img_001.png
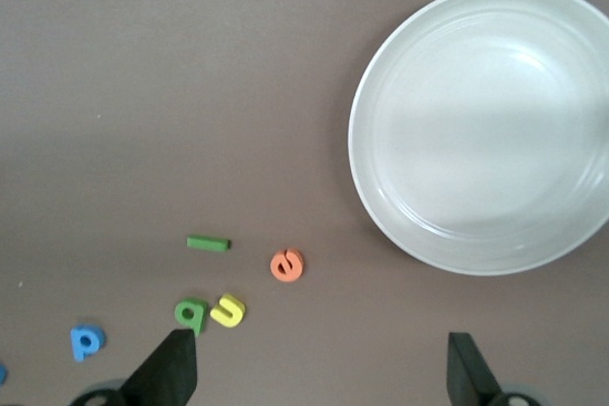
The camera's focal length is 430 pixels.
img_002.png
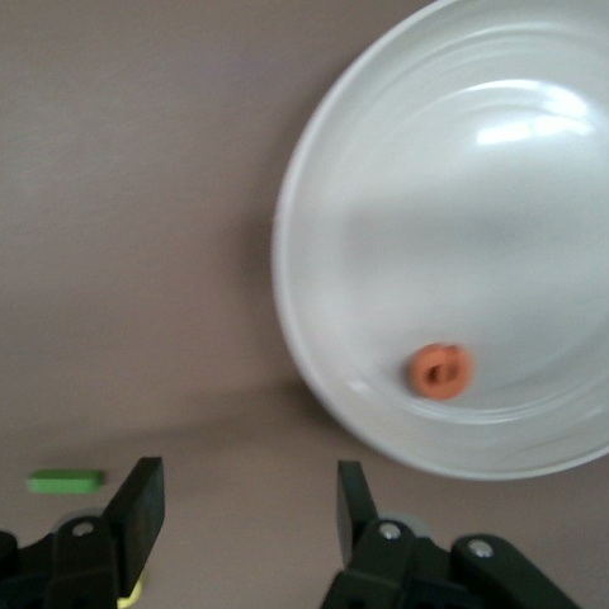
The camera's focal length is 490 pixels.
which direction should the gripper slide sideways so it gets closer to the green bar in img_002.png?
left
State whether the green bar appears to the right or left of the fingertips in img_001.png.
left
